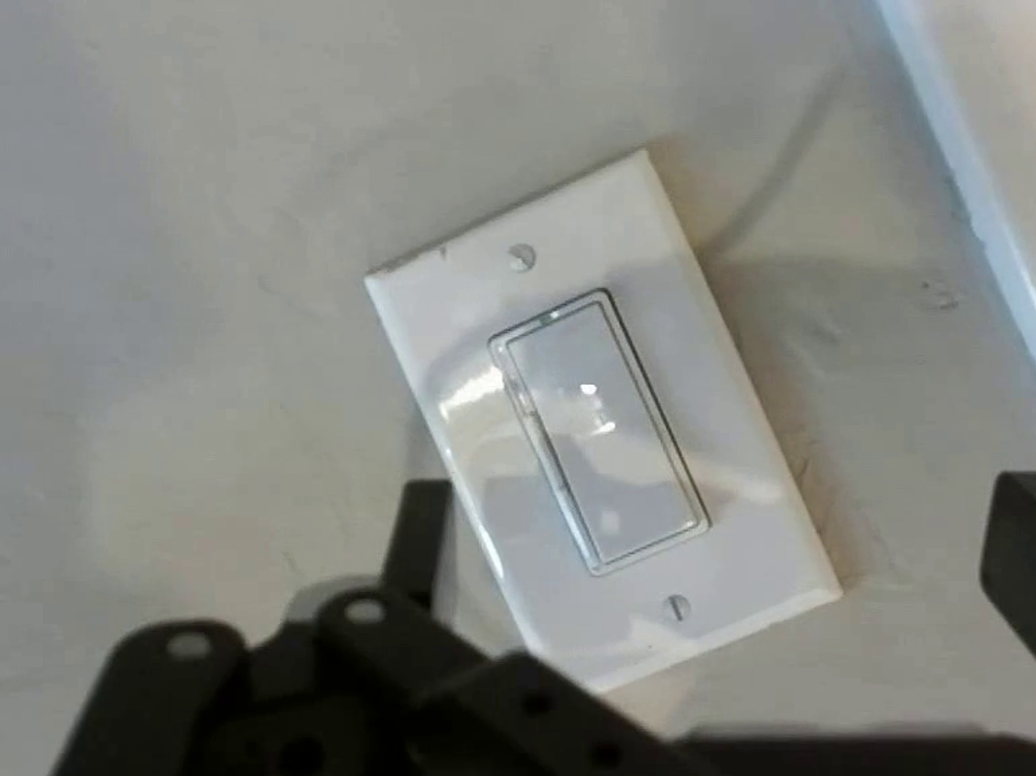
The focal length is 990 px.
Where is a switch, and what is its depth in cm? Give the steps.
Position in the image: (606, 433)
Opposite edges: (545, 312), (651, 550)
Span in pixels = √((651 − 545)² + (550 − 312)²) = 261 px
Real span ≈ 6.5 cm
Distance from the camera = focal length × real span / span in pixels = 990 × 6.5 / 261 = 24.7 cm
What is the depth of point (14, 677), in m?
0.273
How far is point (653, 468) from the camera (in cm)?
24.4
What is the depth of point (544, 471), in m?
0.248
